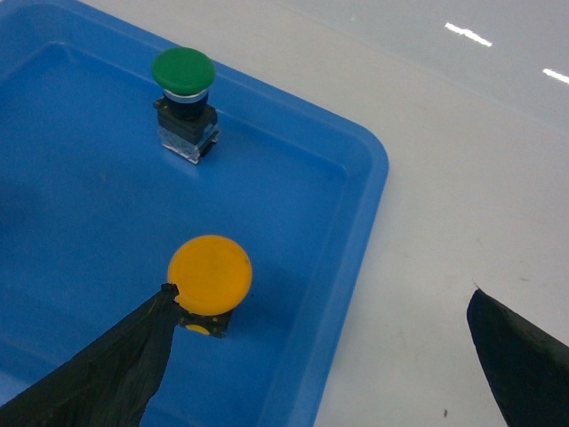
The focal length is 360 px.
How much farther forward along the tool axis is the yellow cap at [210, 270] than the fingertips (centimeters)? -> 5.2 cm
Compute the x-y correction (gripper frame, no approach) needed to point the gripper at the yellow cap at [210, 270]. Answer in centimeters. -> left: 4.6 cm, then down: 2.9 cm
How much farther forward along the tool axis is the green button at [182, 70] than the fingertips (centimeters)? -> 15.3 cm
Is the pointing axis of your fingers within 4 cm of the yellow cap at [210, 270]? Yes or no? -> no
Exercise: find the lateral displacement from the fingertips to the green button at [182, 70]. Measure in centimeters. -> left: 7.6 cm
